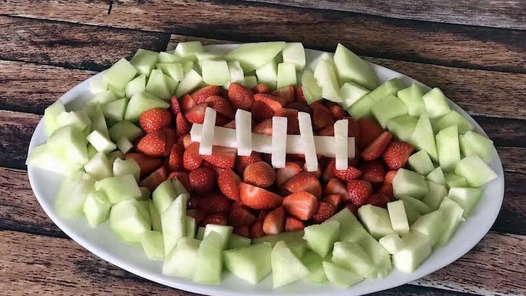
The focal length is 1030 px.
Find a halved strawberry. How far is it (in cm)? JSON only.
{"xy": [258, 197], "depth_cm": 79.8}
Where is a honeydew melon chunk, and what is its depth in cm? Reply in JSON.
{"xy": [254, 54], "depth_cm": 91.5}
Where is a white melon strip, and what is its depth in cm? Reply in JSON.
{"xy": [307, 141], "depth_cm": 83.4}
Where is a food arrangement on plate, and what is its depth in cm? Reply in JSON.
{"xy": [267, 165], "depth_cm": 82.0}
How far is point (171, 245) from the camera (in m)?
0.761
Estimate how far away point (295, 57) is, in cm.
91.4
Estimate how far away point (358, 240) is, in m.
0.765
